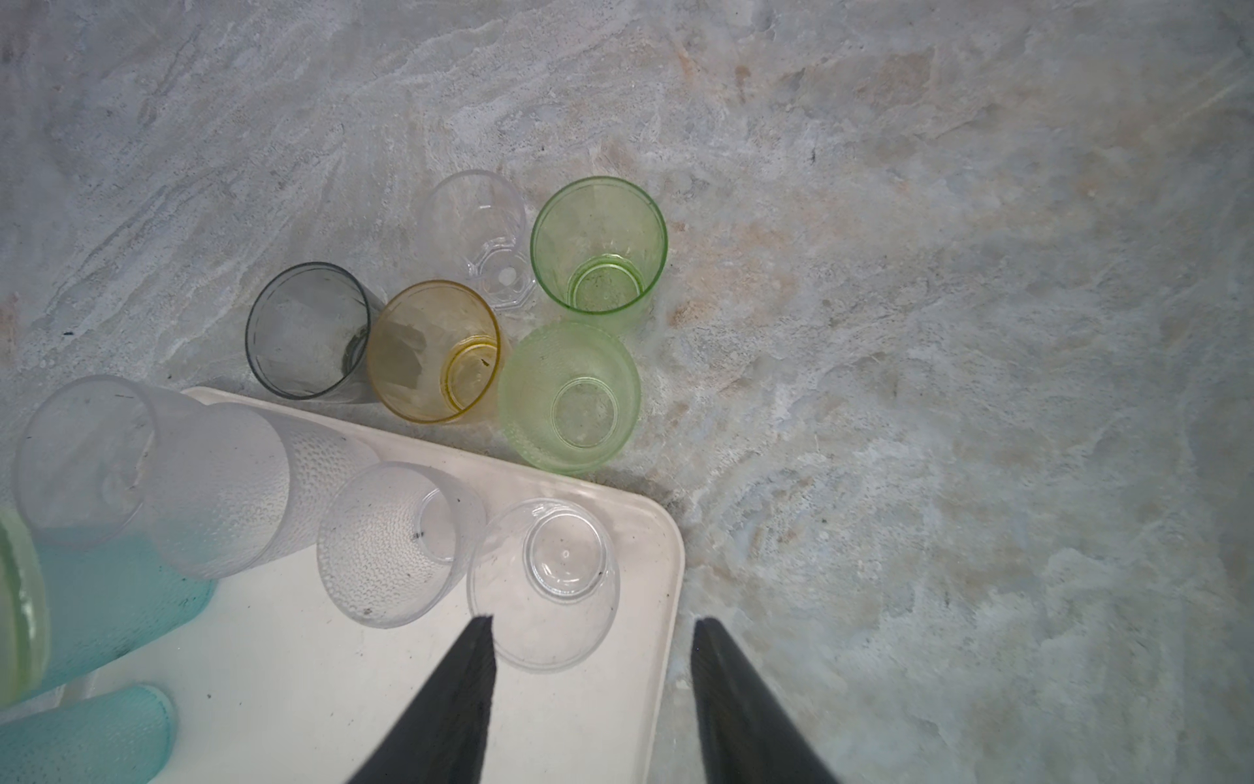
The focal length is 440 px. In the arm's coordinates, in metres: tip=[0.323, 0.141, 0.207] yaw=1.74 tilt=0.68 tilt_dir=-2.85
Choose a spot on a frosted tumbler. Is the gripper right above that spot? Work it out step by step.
Frosted tumbler: pixel (106, 739)
Spot straight below the gripper: (618, 539)
Gap right in the picture ≈ -0.296 m
Gap up in the picture ≈ -0.104 m
Picture right, in the arm's axes = (cos(yaw), sin(yaw)) = (cos(1.74), sin(1.74)) = (-0.168, 0.986)
Picture up, in the arm's axes = (-sin(yaw), cos(yaw)) = (-0.986, -0.168)
Move = gap right × picture right + gap up × picture up = -0.296 × (-0.168, 0.986) + (-0.104) × (-0.986, -0.168) = (0.152, -0.274) m
New position = tip + move = (0.323, 0.141) + (0.152, -0.274) = (0.475, -0.133) m
Distance to move = √(0.152² + (-0.274)²) = 0.313 m
Lined up (within 0.02 m)? 0.313 ≥ 0.02, so no
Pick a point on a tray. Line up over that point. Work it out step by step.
Tray: pixel (289, 684)
Spot straight below the gripper: (618, 539)
Gap right in the picture ≈ -0.215 m
Gap up in the picture ≈ -0.088 m
Picture right, in the arm's axes = (cos(yaw), sin(yaw)) = (cos(1.74), sin(1.74)) = (-0.168, 0.986)
Picture up, in the arm's axes = (-sin(yaw), cos(yaw)) = (-0.986, -0.168)
Move = gap right × picture right + gap up × picture up = -0.215 × (-0.168, 0.986) + (-0.088) × (-0.986, -0.168) = (0.123, -0.197) m
New position = tip + move = (0.323, 0.141) + (0.123, -0.197) = (0.446, -0.056) m
Distance to move = √(0.123² + (-0.197)²) = 0.232 m
Lined up to begin with (within 0.02 m)? 0.232 ≥ 0.02, so no
